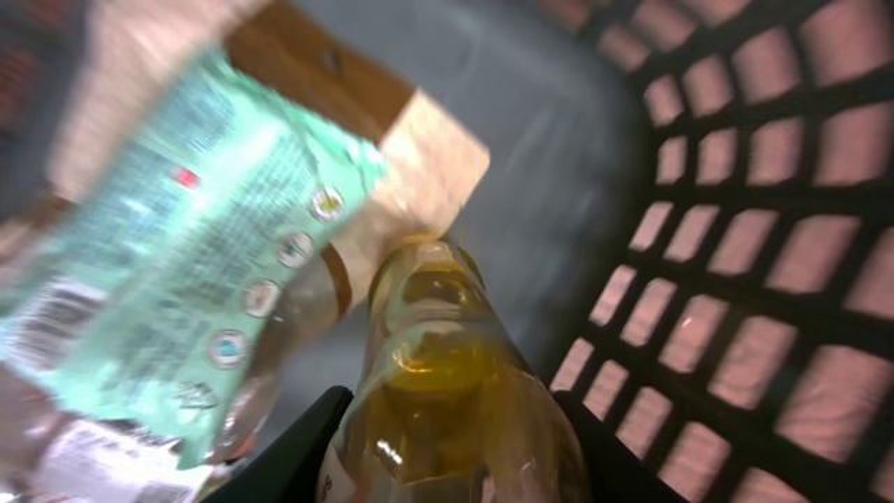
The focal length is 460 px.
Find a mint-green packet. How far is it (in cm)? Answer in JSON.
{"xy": [141, 301], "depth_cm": 14.2}
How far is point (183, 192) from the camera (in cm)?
14.8
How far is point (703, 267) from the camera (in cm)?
15.9
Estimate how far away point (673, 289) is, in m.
0.166
